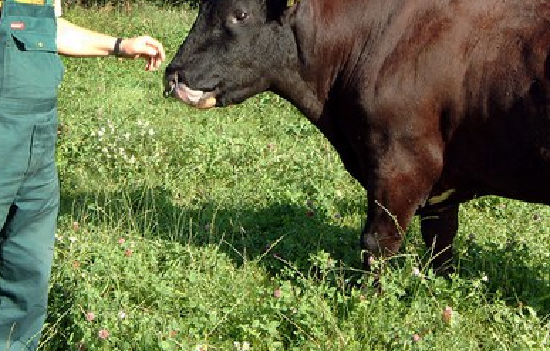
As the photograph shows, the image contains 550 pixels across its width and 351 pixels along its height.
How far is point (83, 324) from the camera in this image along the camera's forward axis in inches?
137

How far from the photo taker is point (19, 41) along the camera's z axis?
9.97 feet

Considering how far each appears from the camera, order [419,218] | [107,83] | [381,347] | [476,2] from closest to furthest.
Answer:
[381,347] < [476,2] < [419,218] < [107,83]

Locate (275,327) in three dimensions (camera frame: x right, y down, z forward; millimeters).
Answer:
(4, 632, 3548)

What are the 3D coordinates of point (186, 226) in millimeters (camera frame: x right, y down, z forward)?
(-527, 306, 5156)

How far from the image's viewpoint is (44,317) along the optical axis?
140 inches

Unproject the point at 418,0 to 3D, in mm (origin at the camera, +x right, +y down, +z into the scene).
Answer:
(738, -899, 4229)

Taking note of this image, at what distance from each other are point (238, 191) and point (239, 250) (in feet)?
3.46

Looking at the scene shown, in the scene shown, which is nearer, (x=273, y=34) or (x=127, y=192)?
(x=273, y=34)

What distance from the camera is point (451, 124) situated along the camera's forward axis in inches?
160

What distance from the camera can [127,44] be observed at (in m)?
3.65

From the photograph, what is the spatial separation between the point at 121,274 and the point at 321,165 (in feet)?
8.44

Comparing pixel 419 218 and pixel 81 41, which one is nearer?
pixel 81 41

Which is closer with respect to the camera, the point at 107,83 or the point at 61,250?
the point at 61,250

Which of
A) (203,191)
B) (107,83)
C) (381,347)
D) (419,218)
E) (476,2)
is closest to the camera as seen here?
(381,347)

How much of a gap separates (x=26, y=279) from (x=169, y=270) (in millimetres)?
1006

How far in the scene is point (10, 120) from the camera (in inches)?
121

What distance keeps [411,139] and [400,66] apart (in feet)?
1.24

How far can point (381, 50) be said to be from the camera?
4.21 metres

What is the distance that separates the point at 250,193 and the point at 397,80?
199 centimetres

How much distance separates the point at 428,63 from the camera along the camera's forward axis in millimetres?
4078

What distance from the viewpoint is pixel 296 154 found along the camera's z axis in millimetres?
6730

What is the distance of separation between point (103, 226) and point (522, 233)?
2.56m
